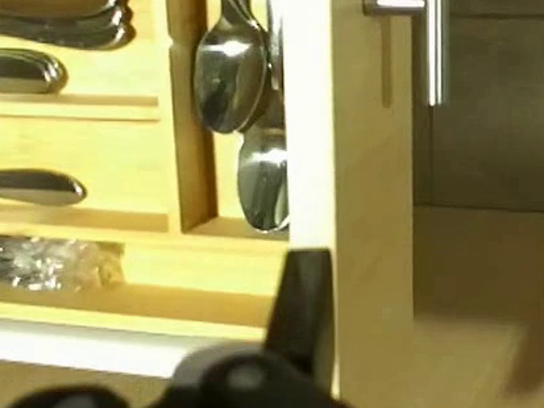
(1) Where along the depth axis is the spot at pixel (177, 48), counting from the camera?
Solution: Looks like 17.2 in.
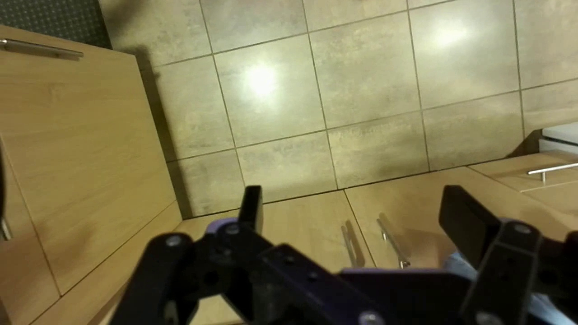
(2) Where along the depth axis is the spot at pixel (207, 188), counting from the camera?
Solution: Looks like 51.0 in.
